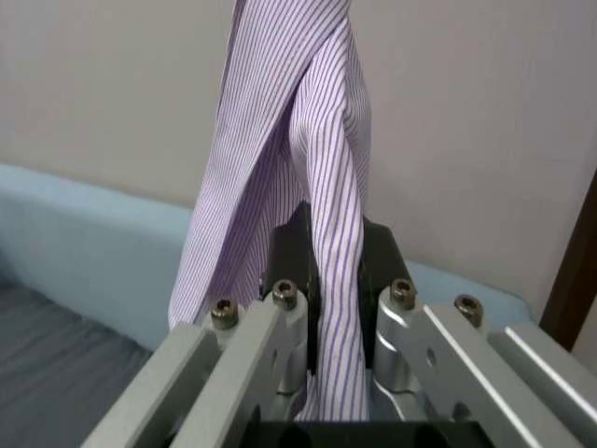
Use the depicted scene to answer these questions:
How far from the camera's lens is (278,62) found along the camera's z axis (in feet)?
0.465

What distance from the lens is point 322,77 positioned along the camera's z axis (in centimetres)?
13.0

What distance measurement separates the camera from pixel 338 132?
121mm

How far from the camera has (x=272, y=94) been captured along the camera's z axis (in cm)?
14.4

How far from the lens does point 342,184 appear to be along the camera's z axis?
11.6 centimetres

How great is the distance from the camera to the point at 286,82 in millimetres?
139

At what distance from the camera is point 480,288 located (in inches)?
23.98

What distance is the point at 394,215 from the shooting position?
2.073ft

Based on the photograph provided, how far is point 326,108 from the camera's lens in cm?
12.4
